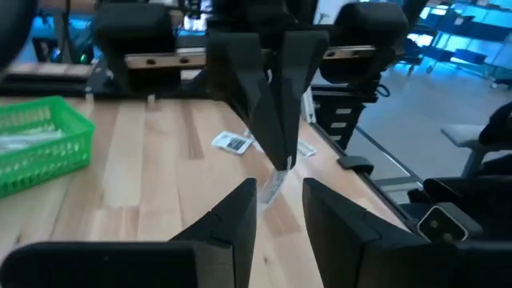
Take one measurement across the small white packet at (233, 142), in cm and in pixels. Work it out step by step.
Real size ≈ 5.9 cm
Edge pixels: (215, 137), (247, 147)
Apparent size = sqrt((247 - 215)^2 + (147 - 137)^2) = 34 px
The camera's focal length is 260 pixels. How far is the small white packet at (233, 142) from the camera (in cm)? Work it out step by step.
Depth = focal length * real size / apparent size = 260 * 5.9 / 34 = 45.1 cm
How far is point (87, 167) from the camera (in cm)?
33.9
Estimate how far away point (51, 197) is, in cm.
28.8
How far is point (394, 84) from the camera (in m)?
3.366
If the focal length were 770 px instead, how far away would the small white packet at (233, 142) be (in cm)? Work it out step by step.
Depth = focal length * real size / apparent size = 770 * 5.9 / 34 = 133.6 cm
